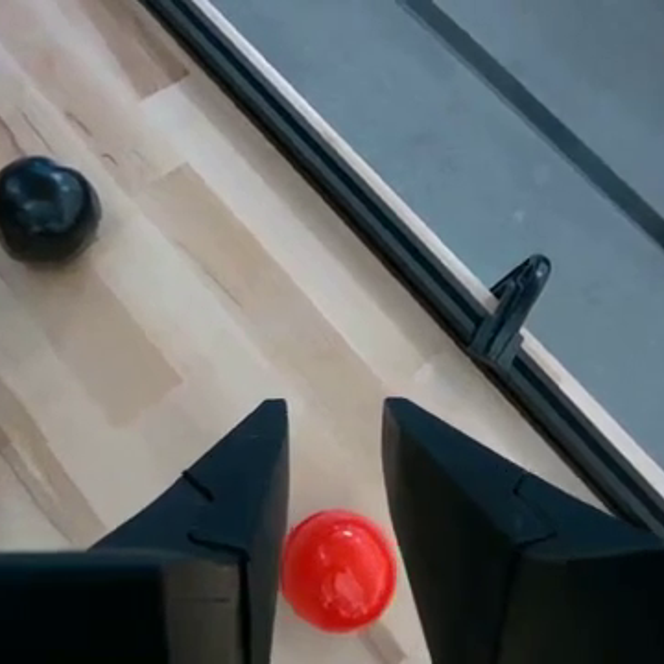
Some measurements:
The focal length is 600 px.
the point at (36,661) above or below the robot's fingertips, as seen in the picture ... below
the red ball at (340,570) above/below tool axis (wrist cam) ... 142 mm down
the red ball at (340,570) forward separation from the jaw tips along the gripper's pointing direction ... 119 mm
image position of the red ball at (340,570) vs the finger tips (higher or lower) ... lower
